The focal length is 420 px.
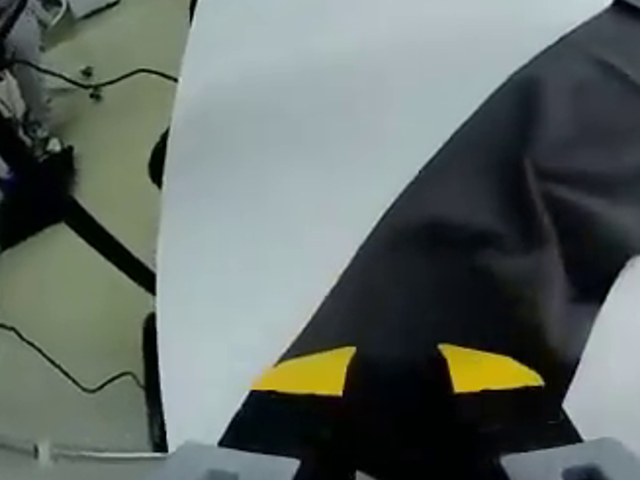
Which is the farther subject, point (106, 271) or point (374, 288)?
point (106, 271)

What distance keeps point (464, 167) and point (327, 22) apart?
155 millimetres

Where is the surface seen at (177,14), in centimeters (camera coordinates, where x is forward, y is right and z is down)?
(210.7, -92.6, -128.2)

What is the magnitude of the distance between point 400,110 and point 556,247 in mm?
101

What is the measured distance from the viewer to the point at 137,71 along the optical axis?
1.811 metres

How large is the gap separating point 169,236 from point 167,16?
99.01 inches

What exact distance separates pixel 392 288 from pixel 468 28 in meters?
0.174

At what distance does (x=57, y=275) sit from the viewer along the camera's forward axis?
1.272m

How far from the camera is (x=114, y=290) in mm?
1178

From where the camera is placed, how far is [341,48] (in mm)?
229

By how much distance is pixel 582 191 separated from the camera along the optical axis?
0.467 ft

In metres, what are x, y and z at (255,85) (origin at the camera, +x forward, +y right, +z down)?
(0.228, -0.040, -0.088)

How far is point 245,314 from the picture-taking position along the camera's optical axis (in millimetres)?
155

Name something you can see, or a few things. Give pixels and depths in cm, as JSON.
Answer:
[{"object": "white table", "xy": [290, 53], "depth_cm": 23.7}, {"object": "garment", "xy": [545, 191], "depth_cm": 14.7}]

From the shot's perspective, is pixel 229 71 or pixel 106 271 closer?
pixel 229 71

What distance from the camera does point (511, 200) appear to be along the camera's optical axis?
5.88 inches

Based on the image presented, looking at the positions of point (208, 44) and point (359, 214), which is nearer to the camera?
point (359, 214)

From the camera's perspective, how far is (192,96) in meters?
0.237
